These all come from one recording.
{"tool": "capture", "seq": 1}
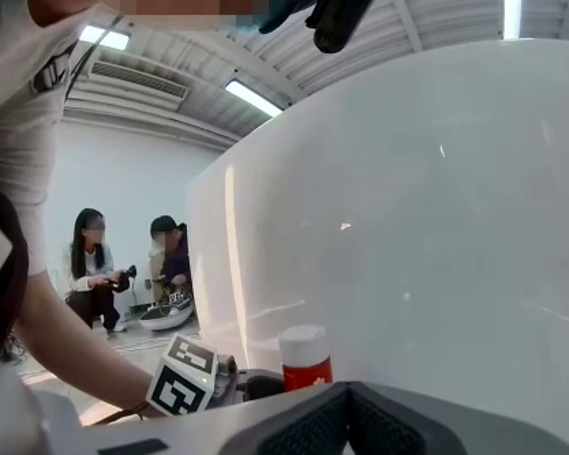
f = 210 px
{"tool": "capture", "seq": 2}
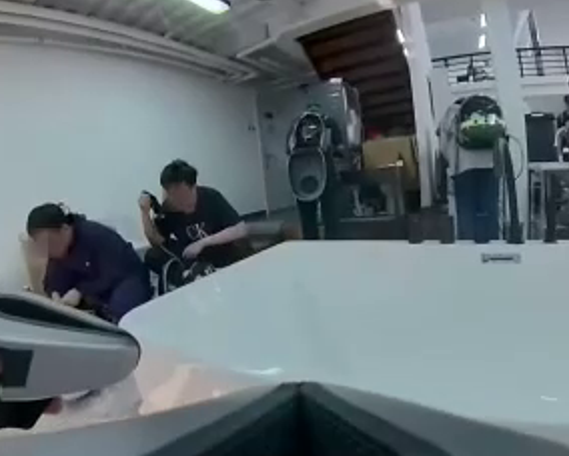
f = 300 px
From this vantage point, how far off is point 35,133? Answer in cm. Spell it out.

two hundred twenty-six centimetres

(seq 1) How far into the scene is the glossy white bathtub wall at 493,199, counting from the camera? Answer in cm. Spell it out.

eighteen centimetres

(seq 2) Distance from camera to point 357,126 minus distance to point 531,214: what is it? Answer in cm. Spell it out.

one hundred twenty-five centimetres

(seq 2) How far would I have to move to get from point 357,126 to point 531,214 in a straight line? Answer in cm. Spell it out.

two hundred twenty-four centimetres

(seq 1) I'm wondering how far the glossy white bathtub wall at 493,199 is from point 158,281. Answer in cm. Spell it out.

two hundred three centimetres

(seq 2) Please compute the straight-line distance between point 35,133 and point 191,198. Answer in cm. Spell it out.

one hundred eighty-nine centimetres

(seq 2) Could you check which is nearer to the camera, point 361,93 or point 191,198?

point 191,198

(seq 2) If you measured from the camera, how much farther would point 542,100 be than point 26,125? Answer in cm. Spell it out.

three hundred forty-five centimetres

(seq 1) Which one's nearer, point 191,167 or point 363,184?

point 363,184

